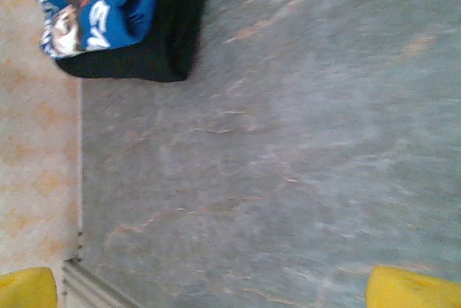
How far sideways must you move the gripper to be aligned with the blue cloth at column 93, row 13? Round it. Reply in plain English. Roughly 13 centimeters left for the blue cloth.
Would the jaws have to travel up or down in the wrist-cam image to be aimed directly at the blue cloth? Reply in plain English. Shift up.
How far ahead, along the approach direction, is the blue cloth from the gripper fingers? Round it. Reply in plain English. That'd be 31 centimeters.
